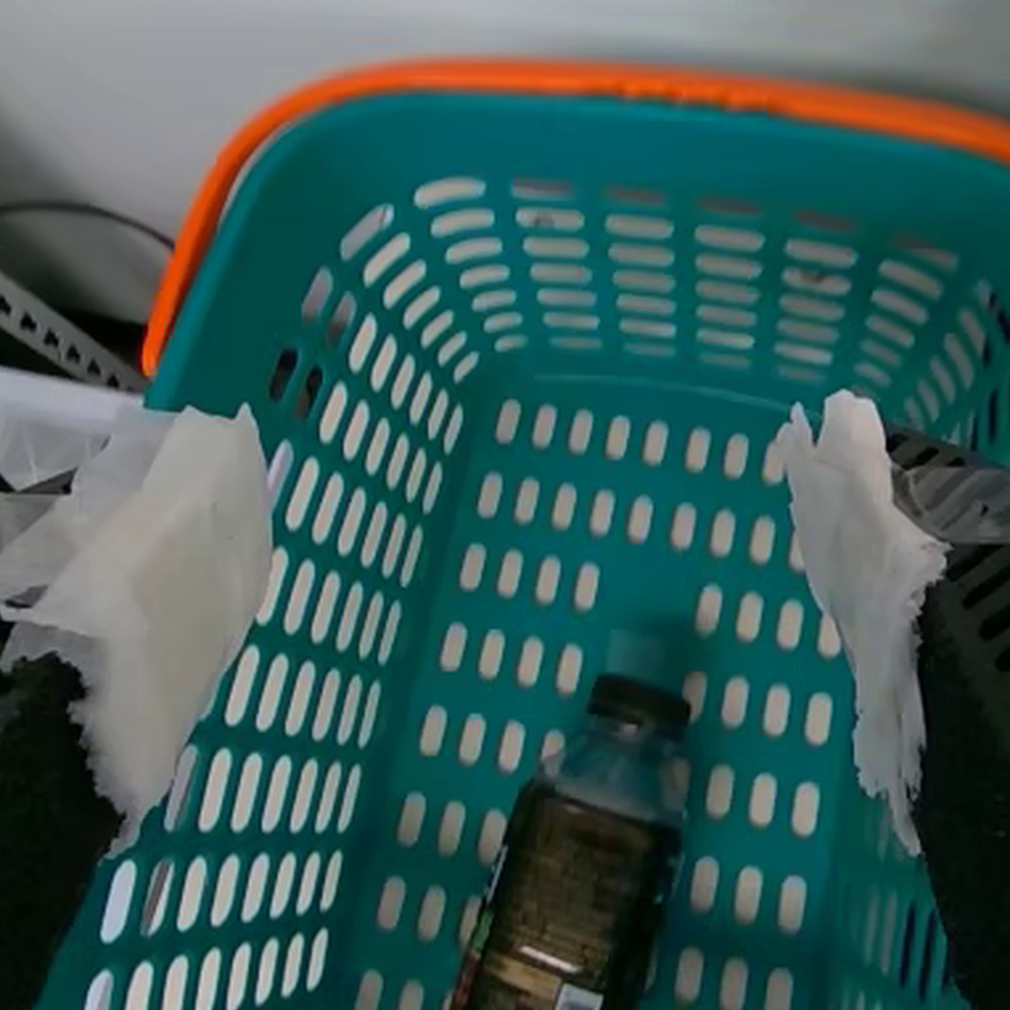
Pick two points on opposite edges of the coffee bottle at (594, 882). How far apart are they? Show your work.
True size: about 6.2 cm
Edges: (501, 851), (664, 905)
Size in the image = sqrt((664 - 501)^2 + (905 - 851)^2) = 172 px
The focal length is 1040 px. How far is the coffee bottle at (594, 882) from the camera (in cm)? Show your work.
Distance from the camera = focal length * true size / size in the image = 1040 * 6.2 / 172 = 37.5 cm
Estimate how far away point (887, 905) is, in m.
0.344
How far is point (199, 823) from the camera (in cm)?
33.2
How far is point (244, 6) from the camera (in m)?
0.534
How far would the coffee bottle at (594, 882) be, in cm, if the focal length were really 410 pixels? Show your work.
Distance from the camera = focal length * true size / size in the image = 410 * 6.2 / 172 = 14.8 cm
